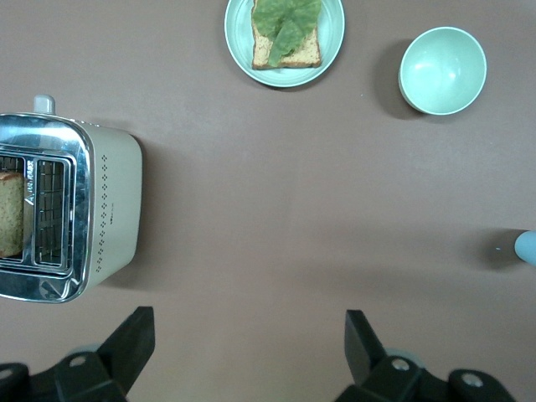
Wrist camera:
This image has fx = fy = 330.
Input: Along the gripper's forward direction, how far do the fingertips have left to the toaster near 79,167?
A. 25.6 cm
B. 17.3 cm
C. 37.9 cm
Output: A. 25.6 cm
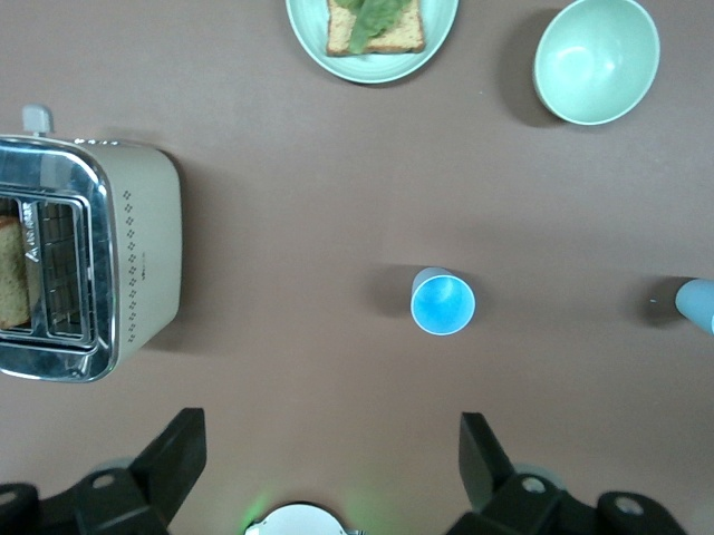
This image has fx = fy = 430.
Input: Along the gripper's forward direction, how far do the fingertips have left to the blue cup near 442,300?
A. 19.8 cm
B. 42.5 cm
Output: B. 42.5 cm
